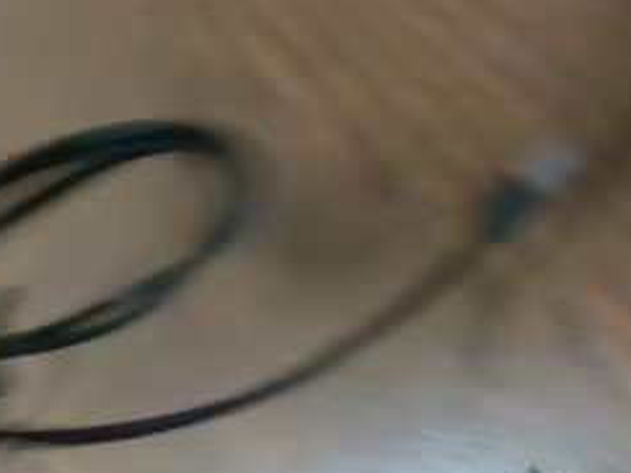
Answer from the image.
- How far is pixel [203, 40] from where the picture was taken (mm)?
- Depth: 370 mm.
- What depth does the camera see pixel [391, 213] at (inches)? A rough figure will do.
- Around 12 in.
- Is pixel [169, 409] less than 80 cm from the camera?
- yes
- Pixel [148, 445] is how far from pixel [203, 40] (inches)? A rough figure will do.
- Roughly 7 in.
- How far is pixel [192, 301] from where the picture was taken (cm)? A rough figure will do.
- I'd estimate 34 cm.
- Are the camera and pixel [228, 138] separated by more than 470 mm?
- no
